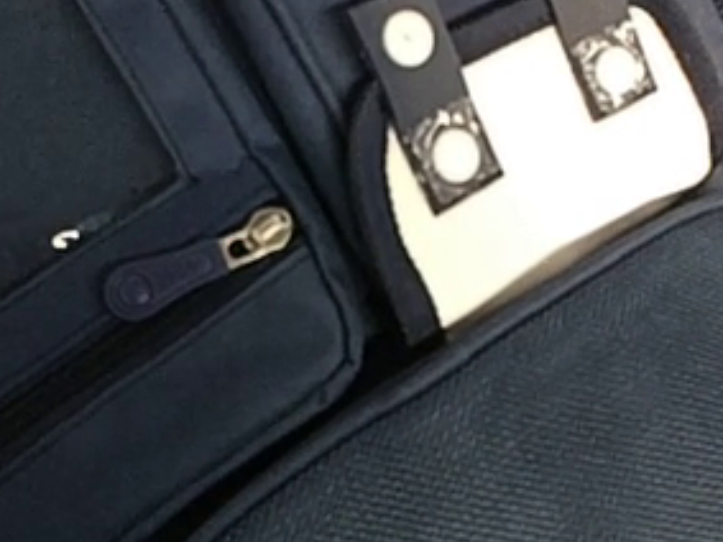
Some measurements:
Input: So how far away from us is the surface at 323,336 in this picture?
[A] 8.2 inches [B] 4.5 inches
Output: A
Input: So how far away from us is the surface at 678,200 in this picture?
[A] 9.7 inches [B] 16.2 inches
Output: A
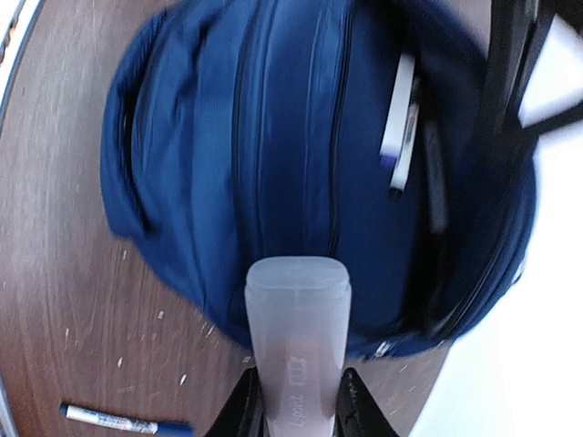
Input: So how far away from us is the surface at 517,18 in this picture?
[A] 5.3 inches [B] 2.7 inches
Output: B
Input: So how far away from us is the surface at 43,78 in this picture?
[A] 6.2 inches [B] 9.5 inches
Output: A
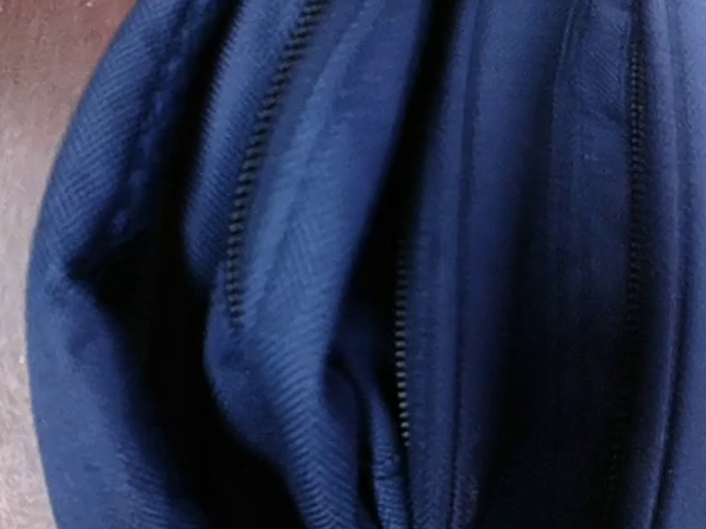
Input: So how far away from us is the surface at 345,251 in this picture?
[A] 7.6 inches [B] 3.6 inches
Output: B
Input: So how far away from us is the surface at 357,125 in this picture?
[A] 3.7 inches [B] 6.4 inches
Output: A
